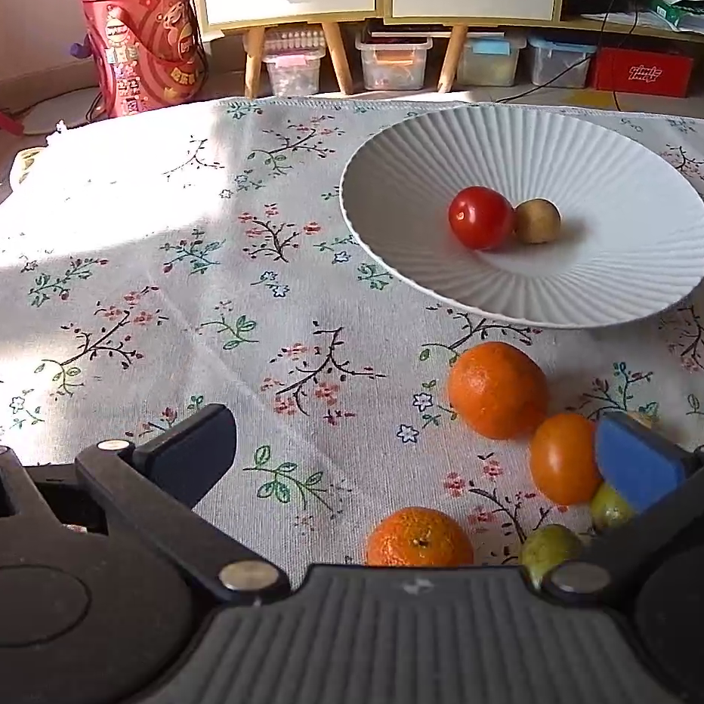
Q: Horizontally in the image, is the white ribbed plate at [637, 245] on the left or the right of the red bucket at [141, 27]?
A: left B: right
A: B
Q: camera fixed. does the floral cloth at [171, 262] move left or right to get centred horizontally?
A: right B: left
A: A
Q: To end up at the red tomato at [481, 214], should the white ribbed plate at [637, 245] be nudged left or right?
A: right B: left
A: B
Q: Thinking about the floral cloth at [171, 262], would the red bucket at [141, 27] need to go farther away from the camera or closer to the camera to end up in the same spot?
A: farther B: closer
A: B
Q: Image-space vertical direction needed to move the white ribbed plate at [637, 245] onto the red bucket at [141, 27]: up or down?
A: up B: down
A: A
Q: Is the red bucket at [141, 27] farther from or closer to the camera than the white ribbed plate at [637, 245]? State which.
A: closer B: farther
A: B
Q: width of the red tomato at [481, 214] less than 0.06 m?
A: No B: Yes
A: B
Q: With respect to the red bucket at [141, 27], where is the red tomato at [481, 214] in depth from the camera: farther or closer?
A: closer B: farther
A: A
